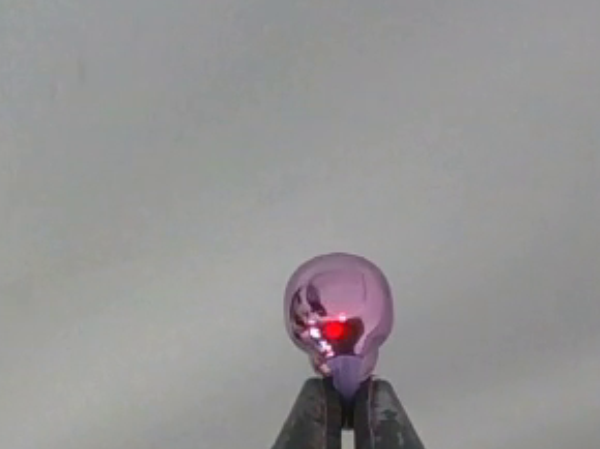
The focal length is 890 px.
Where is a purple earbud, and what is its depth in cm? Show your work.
Position in the image: (338, 288)
Edges: (297, 269), (377, 349)
Size in the image = √((377 − 297)² + (349 − 269)²) = 113 px
Actual size ≈ 1.8 cm
Depth = focal length × actual size / size in the image = 890 × 1.8 / 113 = 14.2 cm
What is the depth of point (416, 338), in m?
0.38
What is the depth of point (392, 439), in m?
0.11
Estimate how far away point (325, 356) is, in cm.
14.2
